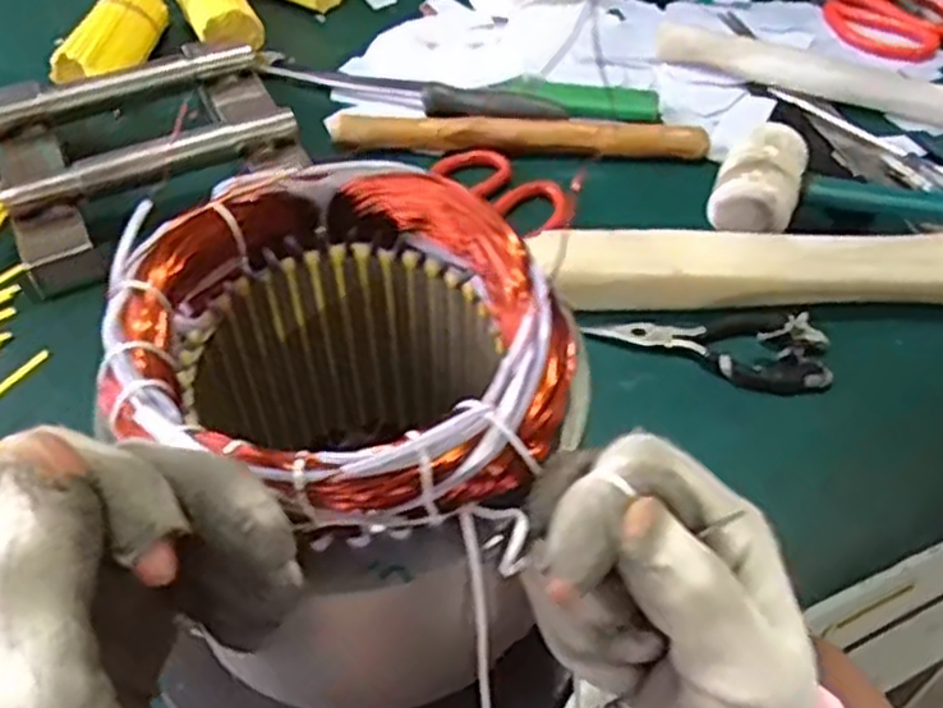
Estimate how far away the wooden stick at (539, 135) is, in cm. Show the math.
Edges: (327, 130), (709, 142)
Actual span across the view: about 25.4 cm
Span in pixels = sqrt((709 - 327)^2 + (142 - 130)^2) = 382 px
Focal length: about 880 px
Depth = focal length * actual span / span in pixels = 880 * 25.4 / 382 = 58.5 cm
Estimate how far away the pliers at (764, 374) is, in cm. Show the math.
Edges: (589, 337), (829, 339)
Actual span across the view: about 13.0 cm
Span in pixels = sqrt((829 - 589)^2 + (339 - 337)^2) = 240 px
Depth = focal length * actual span / span in pixels = 880 * 13.0 / 240 = 47.7 cm
